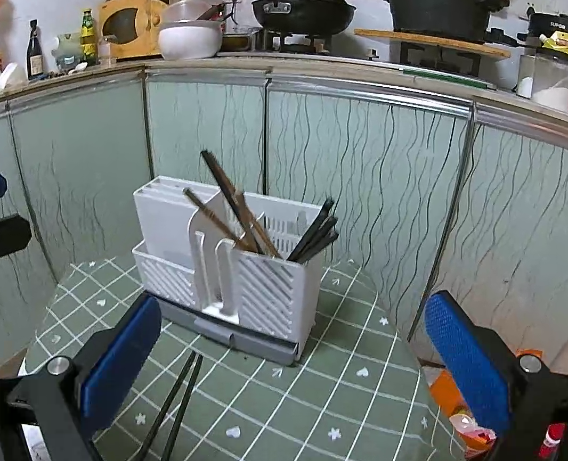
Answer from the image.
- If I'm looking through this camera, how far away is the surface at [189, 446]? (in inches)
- Approximately 11.3 in
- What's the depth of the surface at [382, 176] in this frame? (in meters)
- Approximately 0.657 m
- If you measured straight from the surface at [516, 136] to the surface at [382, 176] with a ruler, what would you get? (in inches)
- Approximately 11.5 in
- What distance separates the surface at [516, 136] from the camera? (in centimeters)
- Approximately 46.6 cm
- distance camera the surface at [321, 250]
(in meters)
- Approximately 0.268 m
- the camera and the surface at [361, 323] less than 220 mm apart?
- No
